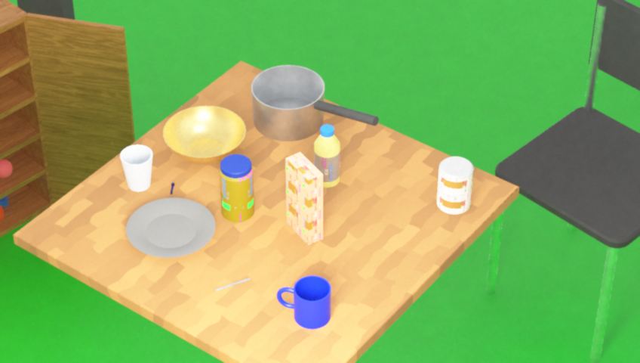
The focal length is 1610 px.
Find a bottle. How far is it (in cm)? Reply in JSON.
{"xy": [327, 156], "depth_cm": 352.8}
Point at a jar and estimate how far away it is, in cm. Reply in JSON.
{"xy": [237, 188], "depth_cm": 342.7}
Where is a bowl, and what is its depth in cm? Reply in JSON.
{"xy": [204, 134], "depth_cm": 371.9}
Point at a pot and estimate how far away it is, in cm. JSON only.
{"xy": [294, 103], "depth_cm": 381.1}
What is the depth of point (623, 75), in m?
4.410
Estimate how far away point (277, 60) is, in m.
5.523
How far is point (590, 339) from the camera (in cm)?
452.1
